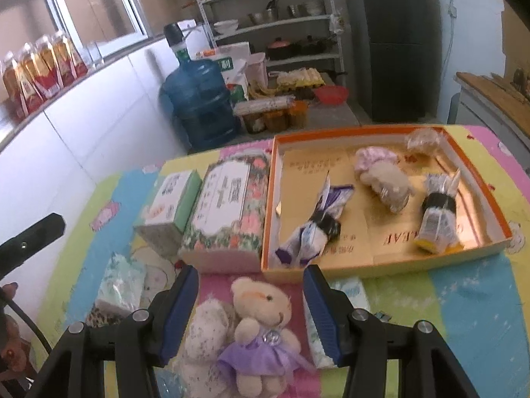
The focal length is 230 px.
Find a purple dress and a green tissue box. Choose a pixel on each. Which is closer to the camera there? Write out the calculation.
Purple dress: at (261, 335), depth ~ 15.9 cm
Green tissue box: at (170, 206), depth ~ 25.7 cm
Comparison: 15.9 < 25.7
Closer to the camera: purple dress
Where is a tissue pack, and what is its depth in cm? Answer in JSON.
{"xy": [122, 284], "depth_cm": 23.7}
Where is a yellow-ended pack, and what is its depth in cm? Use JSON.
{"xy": [439, 214], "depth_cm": 18.9}
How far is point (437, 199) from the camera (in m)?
0.198
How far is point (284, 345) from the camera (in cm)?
16.0
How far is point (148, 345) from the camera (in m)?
0.063
